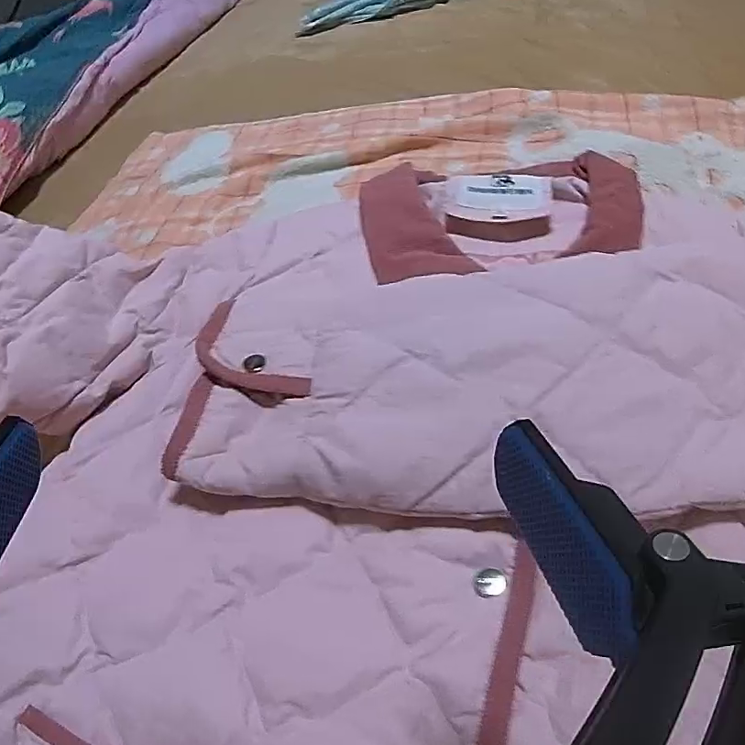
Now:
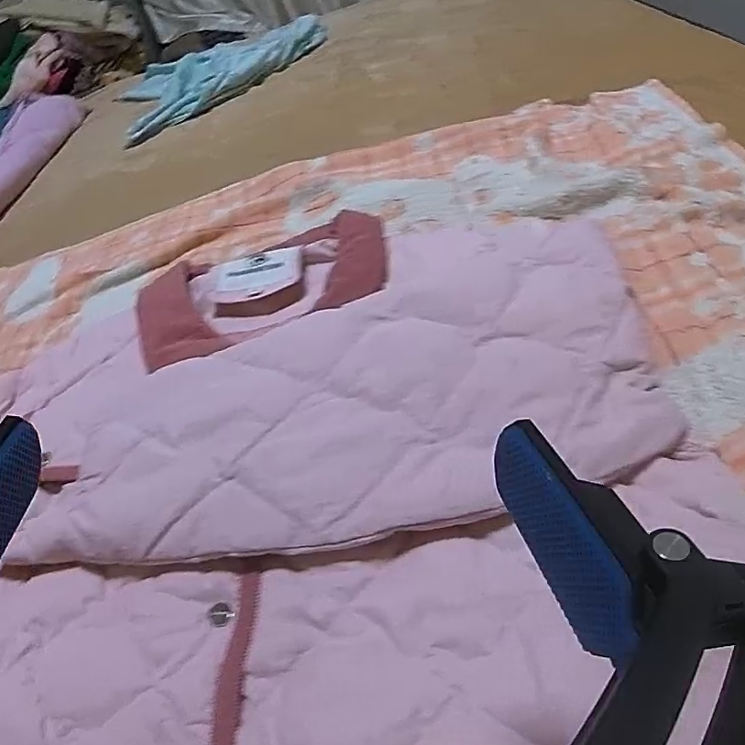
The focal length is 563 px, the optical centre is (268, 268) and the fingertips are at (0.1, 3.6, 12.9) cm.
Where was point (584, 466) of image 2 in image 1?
out of view
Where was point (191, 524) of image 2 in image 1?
[480, 473]
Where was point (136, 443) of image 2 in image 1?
[395, 364]
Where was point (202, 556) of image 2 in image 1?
[487, 513]
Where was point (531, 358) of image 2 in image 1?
out of view
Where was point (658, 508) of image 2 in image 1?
out of view
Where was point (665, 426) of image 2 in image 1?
out of view
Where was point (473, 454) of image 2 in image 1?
out of view
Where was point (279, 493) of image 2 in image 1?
[585, 448]
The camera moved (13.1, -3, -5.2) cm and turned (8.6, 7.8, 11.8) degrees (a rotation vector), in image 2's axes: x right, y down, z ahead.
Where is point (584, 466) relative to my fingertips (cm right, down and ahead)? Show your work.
Same point in image 1: out of view, so can't triangulate
Depth ≈ 23.4 cm
Right of the camera ≈ 15.6 cm
Down from the camera ≈ 9.8 cm
Offset = (right, down, depth) - fingertips = (15.6, 9.8, 23.4) - (0.1, 3.6, 12.9) = (15.5, 6.2, 10.5) cm
Between the fingers? no
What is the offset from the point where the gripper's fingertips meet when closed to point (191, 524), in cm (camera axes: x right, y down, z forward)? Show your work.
Same point in image 1: (480, 473)
Lens distortion: too large to triangulate
Depth ≈ 28.4 cm
Right of the camera ≈ -4.2 cm
Down from the camera ≈ 14.0 cm
Offset = (right, down, depth) - fingertips = (-4.2, 14.0, 28.4) - (0.1, 3.6, 12.9) = (-4.3, 10.4, 15.5) cm
Between the fingers? no
